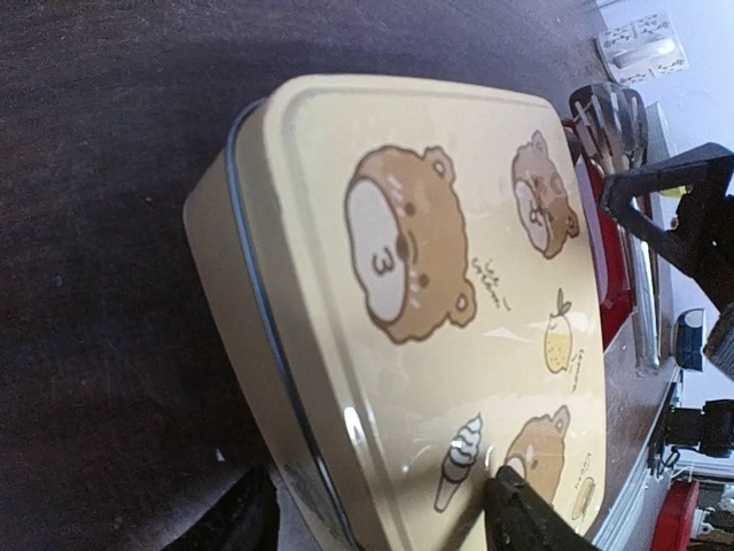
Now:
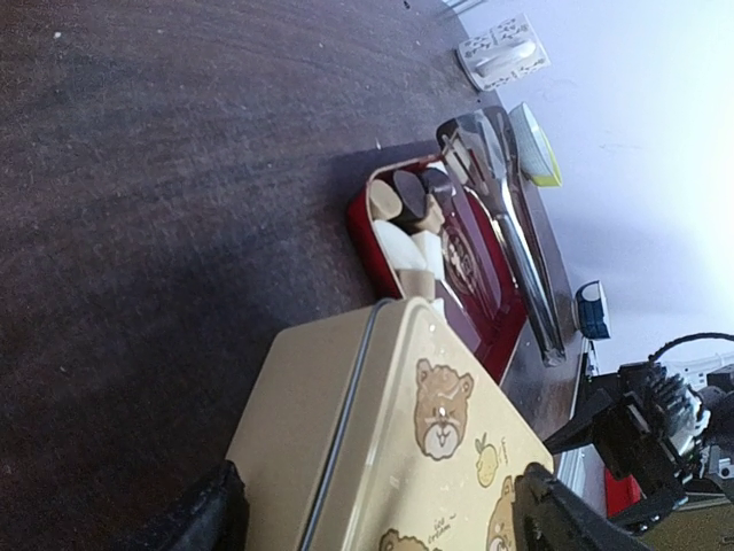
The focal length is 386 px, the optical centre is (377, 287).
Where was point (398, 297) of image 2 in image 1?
hidden
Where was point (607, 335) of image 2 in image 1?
[700, 368]
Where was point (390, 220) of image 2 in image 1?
hidden
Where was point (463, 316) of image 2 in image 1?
hidden
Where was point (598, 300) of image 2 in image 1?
[699, 327]
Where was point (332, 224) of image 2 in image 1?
hidden
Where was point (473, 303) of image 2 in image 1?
hidden
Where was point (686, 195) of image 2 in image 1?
out of view
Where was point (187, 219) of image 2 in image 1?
hidden
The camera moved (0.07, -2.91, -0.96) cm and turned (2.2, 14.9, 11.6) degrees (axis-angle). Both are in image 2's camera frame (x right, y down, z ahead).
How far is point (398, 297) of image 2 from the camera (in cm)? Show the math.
Same point in image 1: hidden, so can't triangulate
Depth ≈ 19.4 cm
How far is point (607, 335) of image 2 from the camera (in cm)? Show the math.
Same point in image 1: (700, 368)
Lens distortion: too large to triangulate
Depth ≈ 60.7 cm
